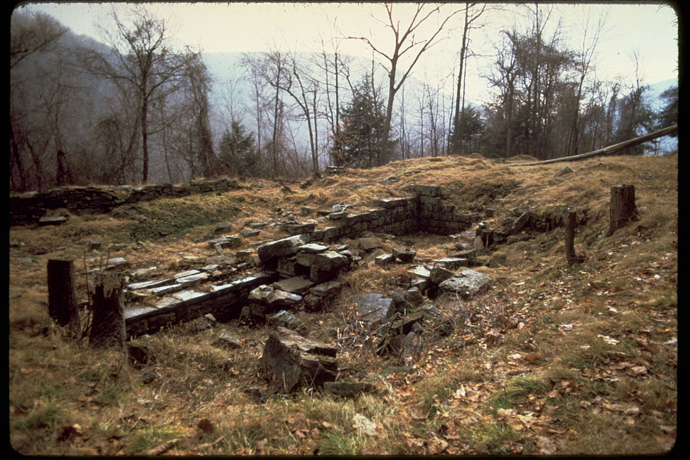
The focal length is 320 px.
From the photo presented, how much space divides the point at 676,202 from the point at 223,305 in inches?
317

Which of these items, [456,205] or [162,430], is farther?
[456,205]

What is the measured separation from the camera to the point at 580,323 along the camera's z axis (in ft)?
10.2

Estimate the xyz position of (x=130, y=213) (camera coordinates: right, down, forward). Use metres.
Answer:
(-6.15, -0.48, 9.10)

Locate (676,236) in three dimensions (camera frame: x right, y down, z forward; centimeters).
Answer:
(439, 9, 421)

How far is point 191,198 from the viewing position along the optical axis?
11156 millimetres

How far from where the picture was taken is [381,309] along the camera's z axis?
4.87m

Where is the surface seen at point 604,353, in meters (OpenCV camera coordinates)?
(2.04, 0.97, 2.49)

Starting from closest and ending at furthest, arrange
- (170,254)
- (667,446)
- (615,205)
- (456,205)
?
(667,446)
(615,205)
(170,254)
(456,205)

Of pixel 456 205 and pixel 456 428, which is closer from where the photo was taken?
pixel 456 428

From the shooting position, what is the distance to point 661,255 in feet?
12.2

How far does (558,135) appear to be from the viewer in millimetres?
27609

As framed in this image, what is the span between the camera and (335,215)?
913 centimetres

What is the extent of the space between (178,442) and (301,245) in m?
4.71

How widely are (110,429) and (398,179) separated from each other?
1215 cm

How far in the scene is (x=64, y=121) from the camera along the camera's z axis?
4.39 meters

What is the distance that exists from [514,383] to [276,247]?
4.68 metres

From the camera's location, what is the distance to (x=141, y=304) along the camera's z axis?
467 centimetres

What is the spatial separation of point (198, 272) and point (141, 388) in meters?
3.23

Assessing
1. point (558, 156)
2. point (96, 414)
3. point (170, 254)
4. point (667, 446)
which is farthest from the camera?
point (558, 156)

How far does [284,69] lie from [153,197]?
15747 mm

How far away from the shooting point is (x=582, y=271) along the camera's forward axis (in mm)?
4496

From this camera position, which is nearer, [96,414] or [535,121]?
[96,414]
